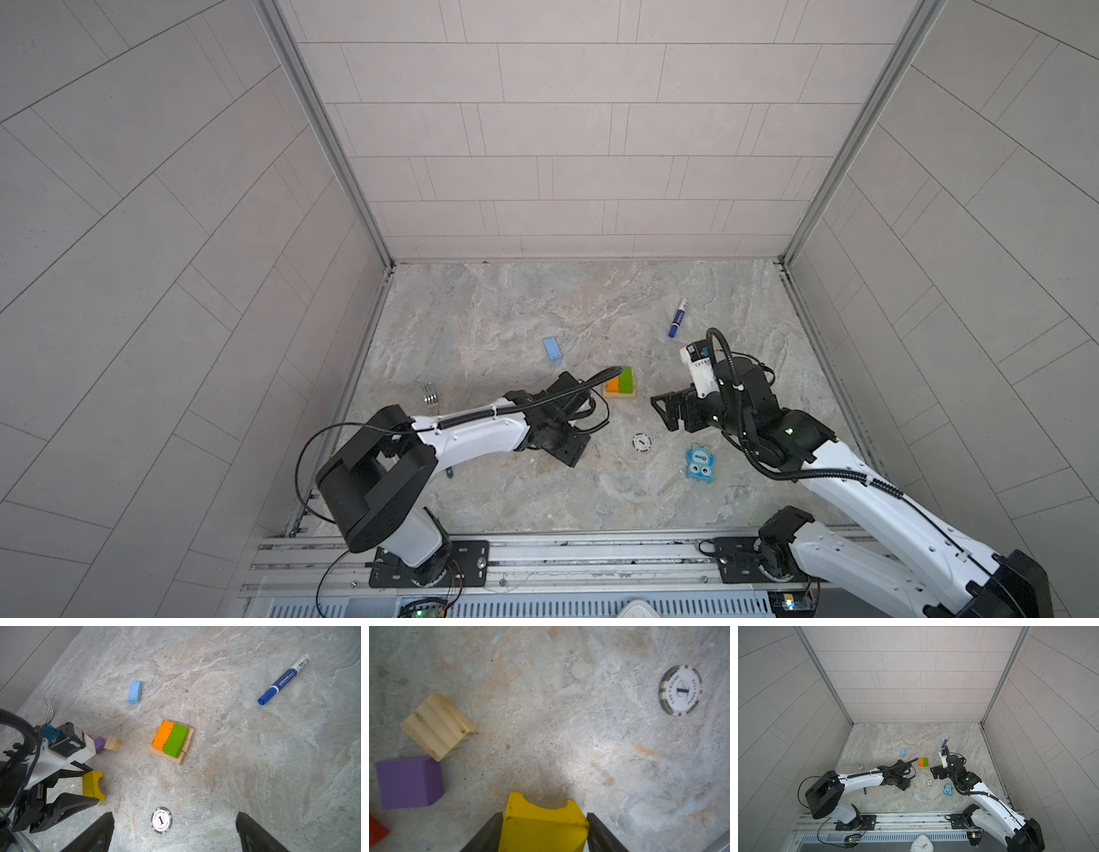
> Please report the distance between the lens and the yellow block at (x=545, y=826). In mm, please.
76
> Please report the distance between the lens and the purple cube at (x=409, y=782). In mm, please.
82
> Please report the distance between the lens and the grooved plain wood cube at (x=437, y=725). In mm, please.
81
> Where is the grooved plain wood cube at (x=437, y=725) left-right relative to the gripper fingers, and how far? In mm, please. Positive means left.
67
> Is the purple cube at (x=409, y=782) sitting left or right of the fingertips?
left
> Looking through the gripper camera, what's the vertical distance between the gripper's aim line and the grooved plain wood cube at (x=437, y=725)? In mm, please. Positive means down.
-63
